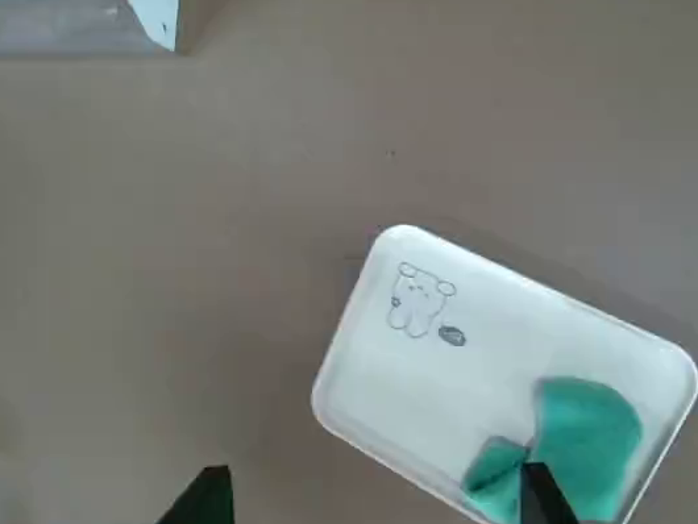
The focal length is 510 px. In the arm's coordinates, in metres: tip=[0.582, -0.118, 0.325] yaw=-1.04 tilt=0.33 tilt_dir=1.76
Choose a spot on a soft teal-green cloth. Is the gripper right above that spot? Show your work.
Soft teal-green cloth: pixel (586, 439)
Where the gripper would land: (510, 347)
Gap right in the image ≈ 0.065 m
Gap up in the image ≈ -0.068 m
Image right, in the arm's axes = (cos(yaw), sin(yaw)) = (cos(-1.04), sin(-1.04)) = (0.506, -0.862)
Image up, in the arm's axes = (-sin(yaw), cos(yaw)) = (0.862, 0.506)
Move = gap right * image right + gap up * image up = 0.065 * (0.506, -0.862) + (-0.068) * (0.862, 0.506) = (-0.026, -0.090) m
Target = tip + move = (0.582, -0.118) + (-0.026, -0.090) = (0.556, -0.208) m
Length of the move = sqrt((-0.026)^2 + (-0.090)^2) = 0.094 m
Lined up (within 0.02 m)? 0.094 >= 0.02, so no
